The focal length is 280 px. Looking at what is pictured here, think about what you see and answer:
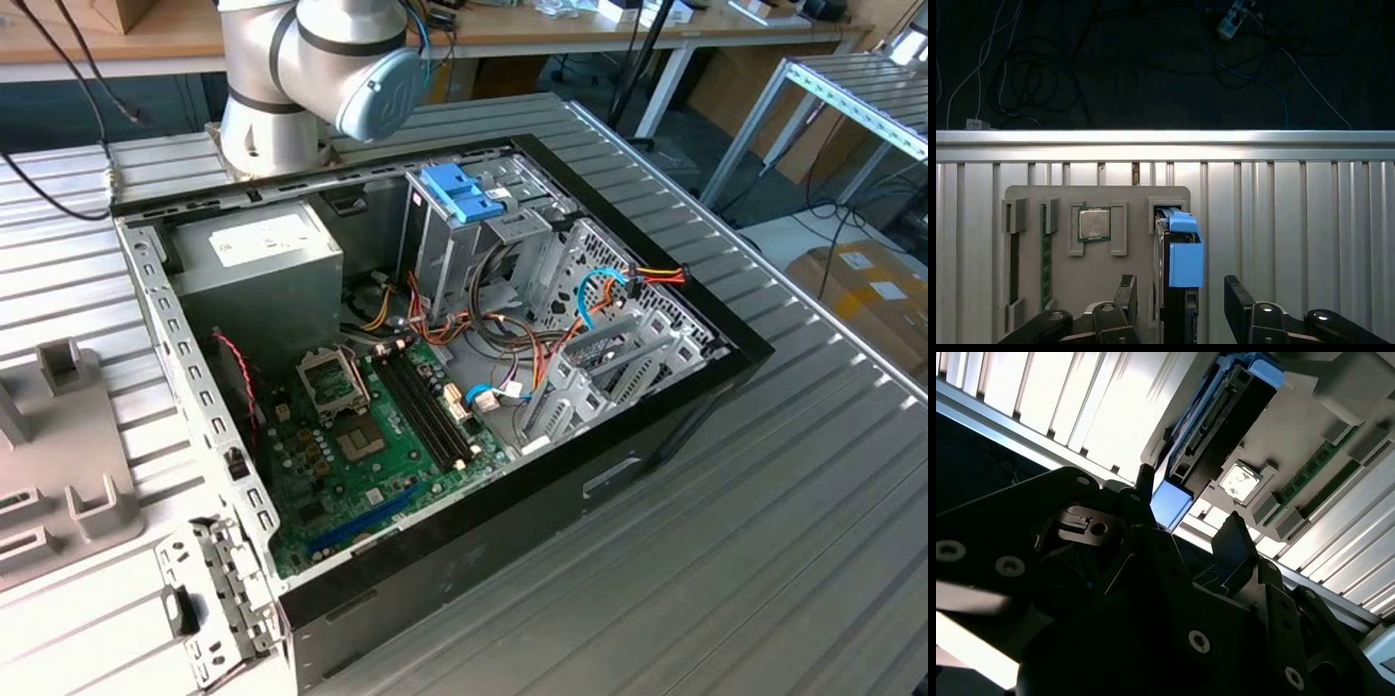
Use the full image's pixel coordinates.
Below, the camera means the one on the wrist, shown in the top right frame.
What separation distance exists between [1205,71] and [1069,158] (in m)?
0.99

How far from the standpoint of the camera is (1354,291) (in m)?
0.34

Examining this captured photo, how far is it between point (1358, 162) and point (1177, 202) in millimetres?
231

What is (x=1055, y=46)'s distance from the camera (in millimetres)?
1161

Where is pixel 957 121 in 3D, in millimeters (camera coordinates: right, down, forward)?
(-848, -218, 1140)

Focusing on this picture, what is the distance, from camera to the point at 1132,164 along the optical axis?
12.99 inches

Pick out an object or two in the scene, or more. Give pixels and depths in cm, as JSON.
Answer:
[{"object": "processor chip", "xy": [1095, 224], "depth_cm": 30.8}, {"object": "disk", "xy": [1179, 247], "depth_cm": 16.9}]

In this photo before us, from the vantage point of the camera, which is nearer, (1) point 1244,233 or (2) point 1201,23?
(1) point 1244,233

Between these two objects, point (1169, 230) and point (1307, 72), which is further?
point (1307, 72)

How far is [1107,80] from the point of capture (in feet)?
3.82

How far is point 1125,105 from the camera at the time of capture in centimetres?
116.5

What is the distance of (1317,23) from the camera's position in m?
1.21

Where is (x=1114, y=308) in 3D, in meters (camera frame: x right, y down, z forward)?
(-0.019, 0.049, 0.105)

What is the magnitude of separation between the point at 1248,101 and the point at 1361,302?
979 millimetres

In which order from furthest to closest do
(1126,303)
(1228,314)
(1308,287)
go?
1. (1308,287)
2. (1228,314)
3. (1126,303)

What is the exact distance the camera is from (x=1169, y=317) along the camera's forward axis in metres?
0.17

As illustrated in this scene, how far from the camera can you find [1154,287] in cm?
31.4

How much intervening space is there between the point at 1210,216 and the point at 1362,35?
1.36m
